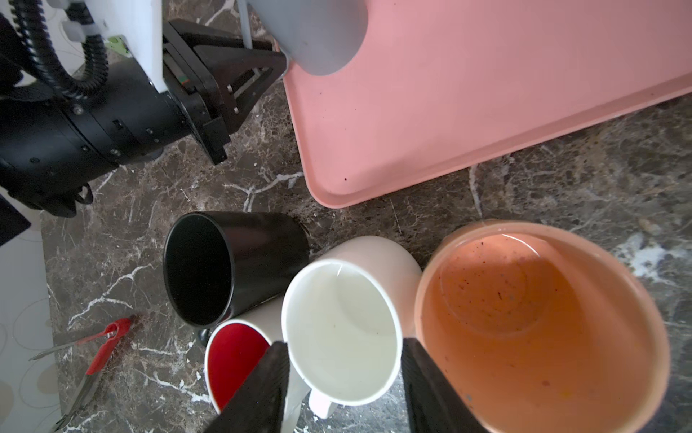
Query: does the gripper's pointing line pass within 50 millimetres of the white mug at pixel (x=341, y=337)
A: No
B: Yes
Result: A
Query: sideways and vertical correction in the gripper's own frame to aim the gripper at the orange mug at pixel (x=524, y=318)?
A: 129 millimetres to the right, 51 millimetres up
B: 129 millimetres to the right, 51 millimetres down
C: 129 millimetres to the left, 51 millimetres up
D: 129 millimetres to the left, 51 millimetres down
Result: B
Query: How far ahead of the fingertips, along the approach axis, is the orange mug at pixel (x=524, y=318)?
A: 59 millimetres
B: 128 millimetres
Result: A
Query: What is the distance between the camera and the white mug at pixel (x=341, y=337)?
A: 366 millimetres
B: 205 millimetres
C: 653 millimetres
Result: B
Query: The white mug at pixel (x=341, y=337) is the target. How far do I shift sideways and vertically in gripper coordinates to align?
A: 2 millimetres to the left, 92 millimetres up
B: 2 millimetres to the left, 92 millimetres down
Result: B
